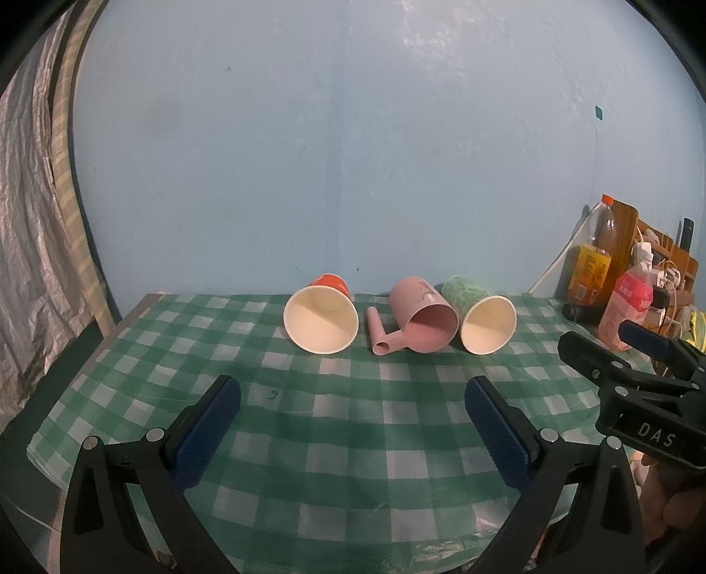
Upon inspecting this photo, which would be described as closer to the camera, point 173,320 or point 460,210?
point 173,320

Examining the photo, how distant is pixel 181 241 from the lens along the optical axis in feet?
1.303

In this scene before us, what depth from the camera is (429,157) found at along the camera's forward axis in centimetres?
36.9

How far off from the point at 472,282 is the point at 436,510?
0.314m

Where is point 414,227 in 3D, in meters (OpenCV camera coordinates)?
(0.102, -0.114, 0.423)

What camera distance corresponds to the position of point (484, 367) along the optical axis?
315 mm

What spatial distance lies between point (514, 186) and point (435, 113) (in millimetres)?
193

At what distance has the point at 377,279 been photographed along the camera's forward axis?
18.21 inches

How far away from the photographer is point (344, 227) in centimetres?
41.6

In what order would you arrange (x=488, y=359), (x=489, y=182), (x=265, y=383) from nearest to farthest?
1. (x=265, y=383)
2. (x=488, y=359)
3. (x=489, y=182)

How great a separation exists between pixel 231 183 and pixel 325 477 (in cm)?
40.5

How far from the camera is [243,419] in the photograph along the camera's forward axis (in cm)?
22.9

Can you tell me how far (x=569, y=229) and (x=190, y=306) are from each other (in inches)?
29.96

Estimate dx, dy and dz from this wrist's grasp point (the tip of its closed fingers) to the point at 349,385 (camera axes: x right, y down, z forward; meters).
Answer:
(-0.002, 0.061, 0.154)

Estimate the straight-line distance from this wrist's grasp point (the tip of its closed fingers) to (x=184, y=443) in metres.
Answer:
0.086

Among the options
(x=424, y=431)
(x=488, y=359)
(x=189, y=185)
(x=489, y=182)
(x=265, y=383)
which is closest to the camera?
(x=424, y=431)

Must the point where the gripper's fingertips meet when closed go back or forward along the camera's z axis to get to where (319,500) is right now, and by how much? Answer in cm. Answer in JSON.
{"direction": "forward", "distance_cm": 3.6}

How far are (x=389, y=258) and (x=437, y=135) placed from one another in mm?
220

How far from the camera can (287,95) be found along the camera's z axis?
307 millimetres

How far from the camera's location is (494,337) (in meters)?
0.352

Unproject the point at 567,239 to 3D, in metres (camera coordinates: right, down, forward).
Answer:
(0.474, -0.127, 0.445)

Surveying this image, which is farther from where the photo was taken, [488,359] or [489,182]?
[489,182]

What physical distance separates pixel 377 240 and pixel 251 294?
23.2cm

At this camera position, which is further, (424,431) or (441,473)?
(424,431)

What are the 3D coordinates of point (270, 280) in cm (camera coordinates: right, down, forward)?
(-13.7, -3.0, 44.6)

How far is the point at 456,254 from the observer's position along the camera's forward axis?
17.74 inches

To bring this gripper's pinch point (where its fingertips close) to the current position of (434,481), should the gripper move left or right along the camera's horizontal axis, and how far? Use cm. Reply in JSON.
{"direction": "right", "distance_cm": 7.1}
